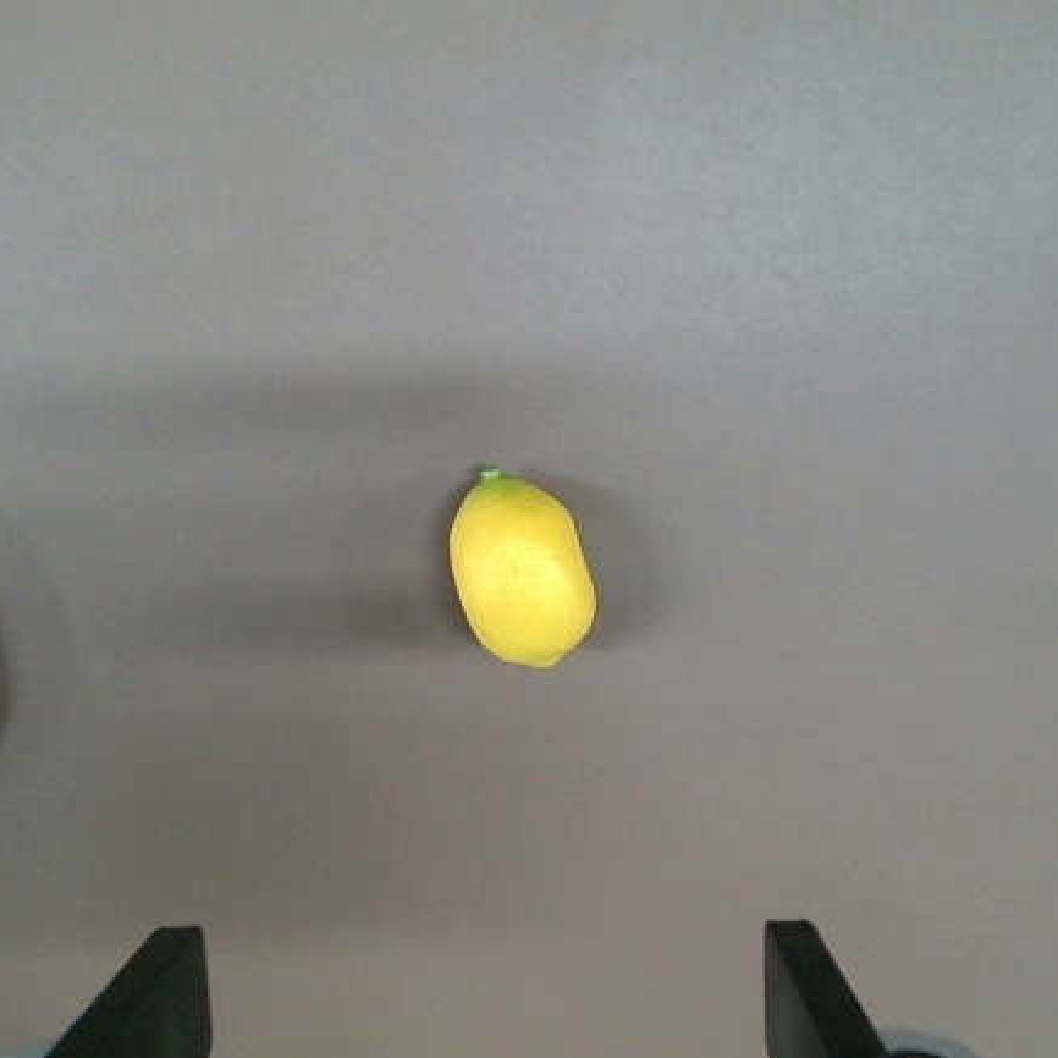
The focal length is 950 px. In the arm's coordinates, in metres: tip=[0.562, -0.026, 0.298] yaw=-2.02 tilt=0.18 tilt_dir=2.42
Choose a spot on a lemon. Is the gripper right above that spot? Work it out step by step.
Lemon: pixel (521, 568)
Where the gripper would land: (547, 562)
Offset right in the image ≈ -0.010 m
Offset up in the image ≈ -0.002 m
Image right, in the arm's axes = (cos(yaw), sin(yaw)) = (cos(-2.02), sin(-2.02)) = (-0.434, -0.901)
Image up, in the arm's axes = (-sin(yaw), cos(yaw)) = (0.901, -0.434)
Move = offset right · image right + offset up · image up = -0.010 · (-0.434, -0.901) + (-0.002) · (0.901, -0.434) = (0.003, 0.010) m
Target = tip + move = (0.562, -0.026) + (0.003, 0.010) = (0.565, -0.016) m
Length of the move = √(0.003² + 0.010²) = 0.010 m
Lined up (within 0.02 m)? 0.010 < 0.02, so yes
